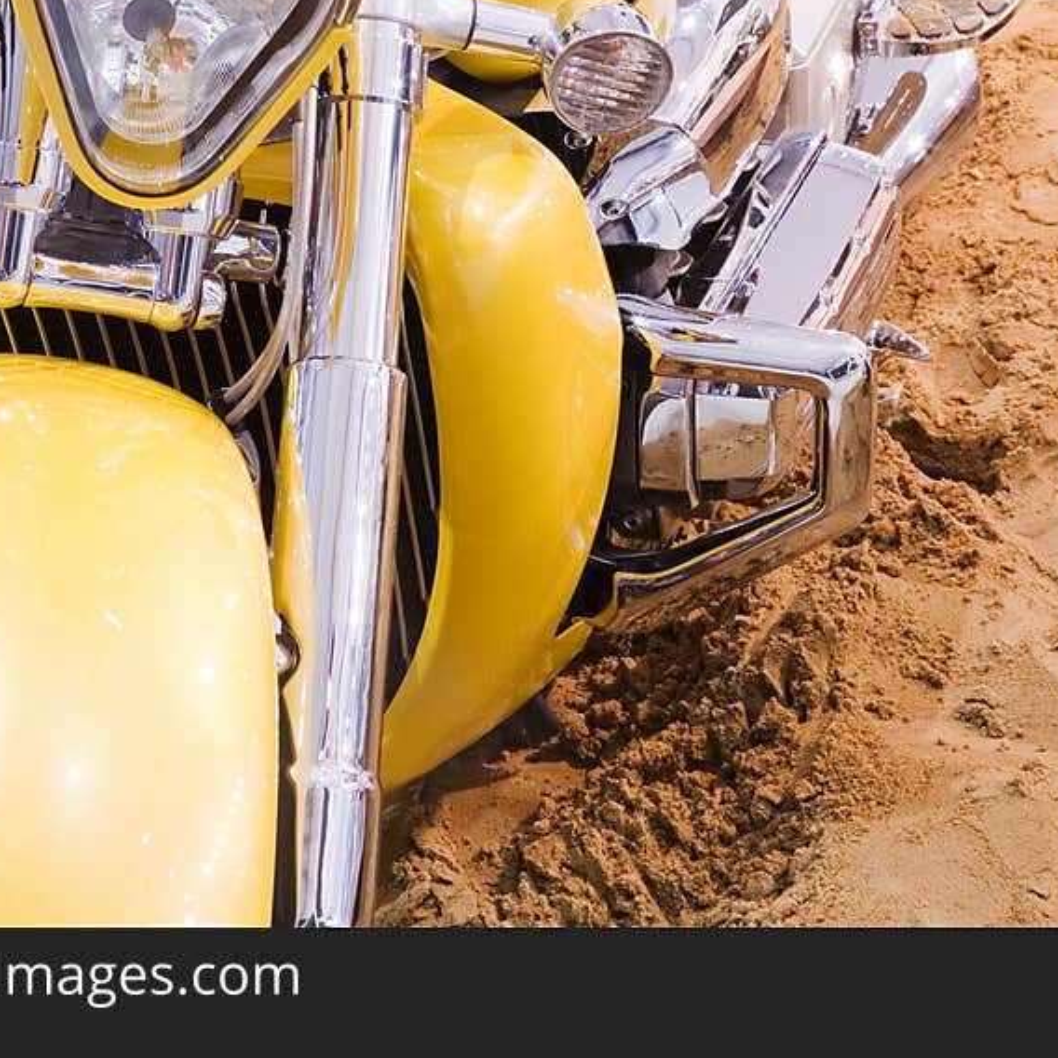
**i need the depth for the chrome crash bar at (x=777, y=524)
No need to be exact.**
8 feet

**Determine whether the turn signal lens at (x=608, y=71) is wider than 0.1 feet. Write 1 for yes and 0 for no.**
1

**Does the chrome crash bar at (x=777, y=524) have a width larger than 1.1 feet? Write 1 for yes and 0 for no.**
0

